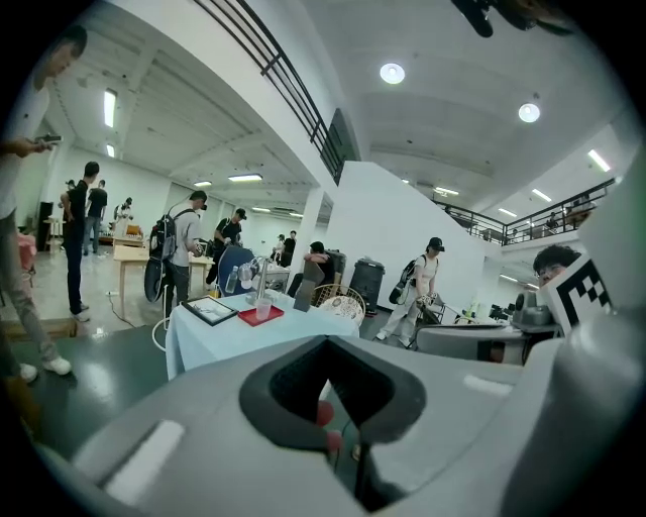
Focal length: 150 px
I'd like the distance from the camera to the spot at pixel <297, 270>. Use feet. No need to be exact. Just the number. 10
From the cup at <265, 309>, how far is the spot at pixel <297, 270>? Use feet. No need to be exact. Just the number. 8
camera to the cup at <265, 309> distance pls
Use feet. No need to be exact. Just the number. 2
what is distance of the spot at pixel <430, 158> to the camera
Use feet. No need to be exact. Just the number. 14
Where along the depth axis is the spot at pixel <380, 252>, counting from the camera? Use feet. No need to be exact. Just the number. 11
